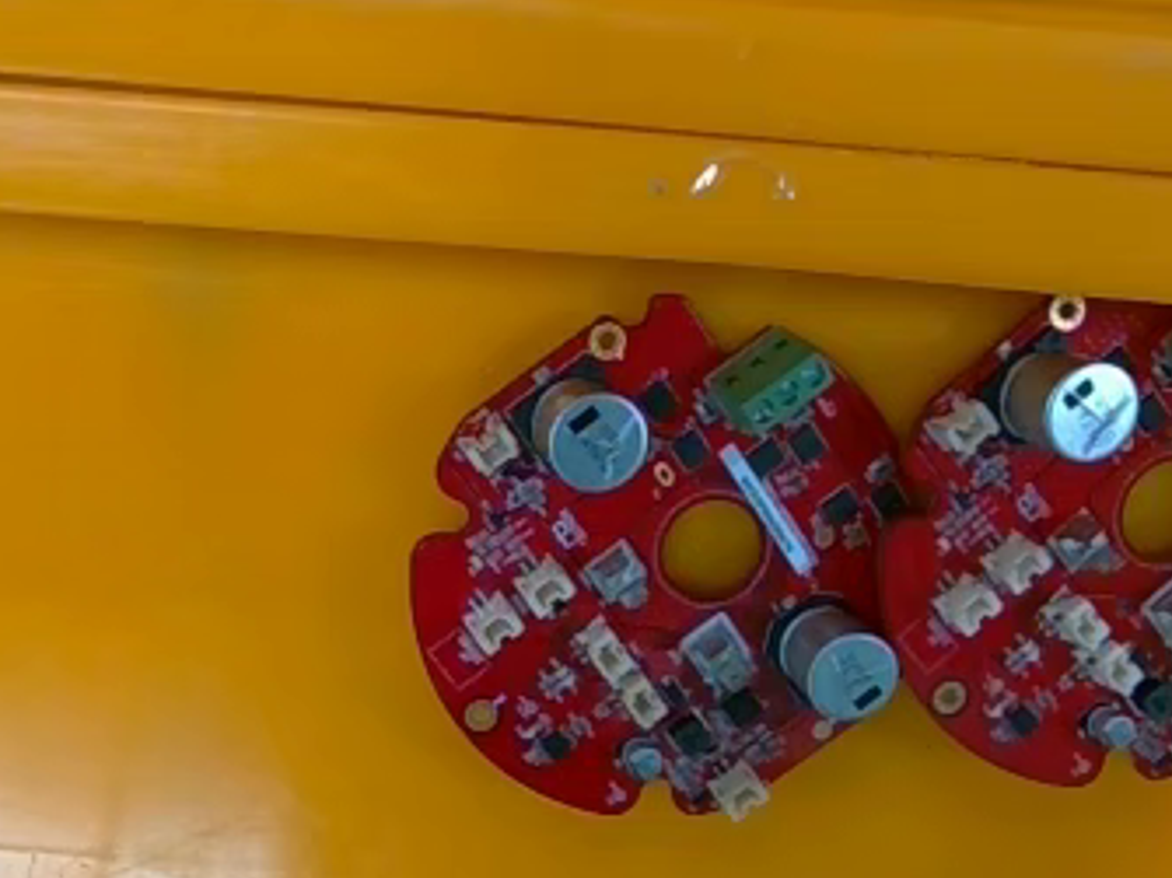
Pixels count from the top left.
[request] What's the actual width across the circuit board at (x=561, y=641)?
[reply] 2.7 in.
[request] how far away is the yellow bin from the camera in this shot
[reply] 6.3 in.
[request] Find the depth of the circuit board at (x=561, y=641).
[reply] 9.5 in.
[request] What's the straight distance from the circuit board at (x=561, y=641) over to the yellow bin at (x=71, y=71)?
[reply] 5.1 in.
